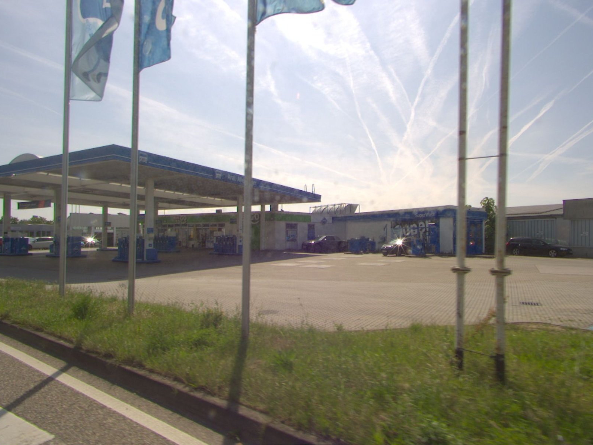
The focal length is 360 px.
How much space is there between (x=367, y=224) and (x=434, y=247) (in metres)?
9.24

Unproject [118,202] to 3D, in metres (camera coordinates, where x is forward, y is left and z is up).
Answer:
(38.76, 18.60, 2.01)

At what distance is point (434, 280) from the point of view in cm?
1478

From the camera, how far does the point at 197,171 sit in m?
21.7

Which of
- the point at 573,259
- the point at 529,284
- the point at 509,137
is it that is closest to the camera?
the point at 509,137

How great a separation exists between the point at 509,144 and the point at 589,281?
15659 millimetres

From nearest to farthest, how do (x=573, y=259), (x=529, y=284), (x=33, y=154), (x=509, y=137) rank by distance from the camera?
1. (x=509, y=137)
2. (x=529, y=284)
3. (x=33, y=154)
4. (x=573, y=259)

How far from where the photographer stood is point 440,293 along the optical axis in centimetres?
1149

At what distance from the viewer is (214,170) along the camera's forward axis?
74.7 ft

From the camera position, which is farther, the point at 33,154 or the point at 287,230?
the point at 287,230

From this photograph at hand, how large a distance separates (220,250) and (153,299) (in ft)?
72.5

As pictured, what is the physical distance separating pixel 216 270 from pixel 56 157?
10.7 meters

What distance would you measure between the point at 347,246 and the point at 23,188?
95.3 ft

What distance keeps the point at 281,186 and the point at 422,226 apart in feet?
41.6

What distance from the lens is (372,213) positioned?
120 feet

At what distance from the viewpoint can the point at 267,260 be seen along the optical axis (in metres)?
24.1

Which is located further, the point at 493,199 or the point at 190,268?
the point at 493,199

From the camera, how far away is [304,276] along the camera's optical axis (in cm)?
1515

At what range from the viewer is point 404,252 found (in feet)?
94.1

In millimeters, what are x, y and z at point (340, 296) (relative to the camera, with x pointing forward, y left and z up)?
(10455, -1286, -2064)

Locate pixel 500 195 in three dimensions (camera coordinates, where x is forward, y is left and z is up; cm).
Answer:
(322, -183, 23)

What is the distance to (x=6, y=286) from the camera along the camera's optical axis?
902 cm

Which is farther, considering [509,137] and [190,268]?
[190,268]
